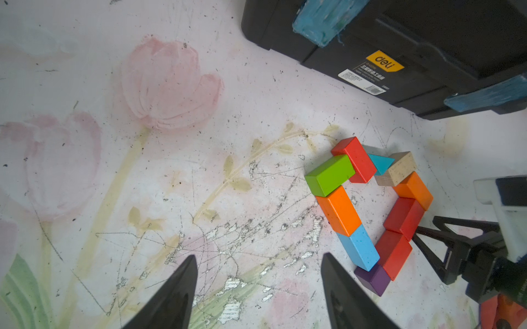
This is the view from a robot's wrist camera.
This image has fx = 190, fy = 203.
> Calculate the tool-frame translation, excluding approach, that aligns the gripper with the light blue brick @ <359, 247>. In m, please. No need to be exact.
It's 0.14 m right and 0.13 m down in the gripper's frame.
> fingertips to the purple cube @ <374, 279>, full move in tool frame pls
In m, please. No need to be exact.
Measured from the fingertips in the tool frame, the purple cube @ <374, 279> lies 0.16 m right, 0.16 m down and 0.10 m forward.
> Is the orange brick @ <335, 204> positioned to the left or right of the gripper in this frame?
The orange brick @ <335, 204>? right.
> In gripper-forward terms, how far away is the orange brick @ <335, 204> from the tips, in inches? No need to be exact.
Estimated 5 in.
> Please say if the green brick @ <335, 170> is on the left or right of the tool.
Right, no doubt.
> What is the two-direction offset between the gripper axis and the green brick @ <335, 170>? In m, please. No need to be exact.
The in-plane displacement from the gripper axis to the green brick @ <335, 170> amounts to 0.10 m right and 0.04 m down.
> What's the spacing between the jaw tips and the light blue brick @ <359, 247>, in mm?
Estimated at 218 mm.
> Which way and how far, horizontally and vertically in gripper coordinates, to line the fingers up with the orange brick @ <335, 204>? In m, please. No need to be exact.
In the tool frame, pointing the fingers straight at the orange brick @ <335, 204> calls for a shift of 0.10 m right and 0.07 m down.
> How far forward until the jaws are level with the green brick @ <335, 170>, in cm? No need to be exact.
It's 16 cm.
